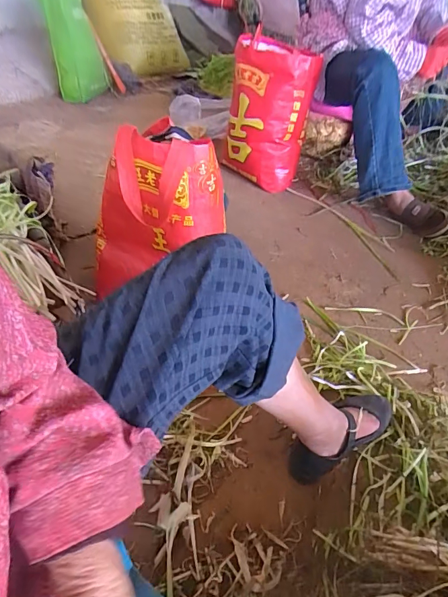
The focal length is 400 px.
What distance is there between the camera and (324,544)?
549 millimetres

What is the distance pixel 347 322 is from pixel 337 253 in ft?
0.854

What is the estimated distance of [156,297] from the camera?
38.2 centimetres

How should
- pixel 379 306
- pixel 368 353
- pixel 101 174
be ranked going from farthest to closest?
pixel 101 174, pixel 379 306, pixel 368 353

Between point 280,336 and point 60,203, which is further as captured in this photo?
point 60,203

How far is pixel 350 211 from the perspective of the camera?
126.9 centimetres

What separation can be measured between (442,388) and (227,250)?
617 millimetres

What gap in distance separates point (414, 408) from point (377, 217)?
0.709m

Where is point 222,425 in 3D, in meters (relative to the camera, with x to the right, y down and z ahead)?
(-0.001, 0.224, 0.689)

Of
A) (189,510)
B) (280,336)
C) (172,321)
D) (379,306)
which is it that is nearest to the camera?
(172,321)

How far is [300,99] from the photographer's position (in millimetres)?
1163

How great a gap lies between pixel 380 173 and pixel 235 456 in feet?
2.876

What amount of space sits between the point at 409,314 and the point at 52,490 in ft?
2.904

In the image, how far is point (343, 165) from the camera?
144.4 cm

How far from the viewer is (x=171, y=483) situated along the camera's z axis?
0.609m

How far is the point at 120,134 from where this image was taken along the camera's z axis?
0.621 metres

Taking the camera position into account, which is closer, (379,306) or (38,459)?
(38,459)

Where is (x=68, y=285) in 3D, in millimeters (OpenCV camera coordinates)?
(-251, -19, 670)

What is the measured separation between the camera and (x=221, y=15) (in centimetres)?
244.1

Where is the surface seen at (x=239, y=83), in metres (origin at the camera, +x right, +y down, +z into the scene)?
(0.049, -0.615, 1.207)

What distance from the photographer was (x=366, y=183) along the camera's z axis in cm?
120.4

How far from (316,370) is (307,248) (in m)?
0.440

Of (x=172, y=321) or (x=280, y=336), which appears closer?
(x=172, y=321)
